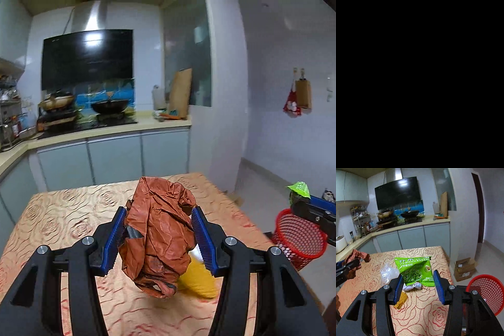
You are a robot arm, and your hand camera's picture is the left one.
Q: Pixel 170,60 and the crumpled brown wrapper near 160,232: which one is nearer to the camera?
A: the crumpled brown wrapper near 160,232
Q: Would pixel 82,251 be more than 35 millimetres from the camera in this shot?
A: yes
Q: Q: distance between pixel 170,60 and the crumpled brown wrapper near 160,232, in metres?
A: 1.577 metres
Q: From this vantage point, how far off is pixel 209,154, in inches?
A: 41.4 inches
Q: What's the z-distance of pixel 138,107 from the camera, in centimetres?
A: 149.1 centimetres
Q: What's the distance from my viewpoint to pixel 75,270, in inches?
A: 1.9 inches
